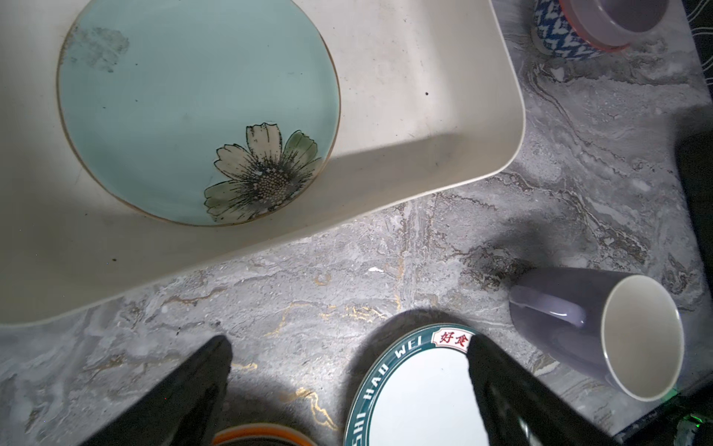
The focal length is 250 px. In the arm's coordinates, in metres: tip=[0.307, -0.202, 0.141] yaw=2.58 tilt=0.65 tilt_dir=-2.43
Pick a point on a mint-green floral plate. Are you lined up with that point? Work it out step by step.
Mint-green floral plate: pixel (193, 108)
Going straight down, the gripper lands at: (317, 296)
Offset right in the picture: about -0.105 m
Offset up in the picture: about 0.145 m
Picture right, in the arm's axes = (cos(yaw), sin(yaw)) = (cos(2.58), sin(2.58)) = (-0.846, 0.533)
Picture up, in the arm's axes = (-sin(yaw), cos(yaw)) = (-0.533, -0.846)
Move = offset right * picture right + offset up * picture up = -0.105 * (-0.846, 0.533) + 0.145 * (-0.533, -0.846) = (0.012, -0.179) m
New position = tip + move = (0.307, -0.202) + (0.012, -0.179) = (0.319, -0.381) m
Distance to move = sqrt(0.012^2 + (-0.179)^2) = 0.179 m
Lined up (within 0.02 m)? 0.179 >= 0.02, so no
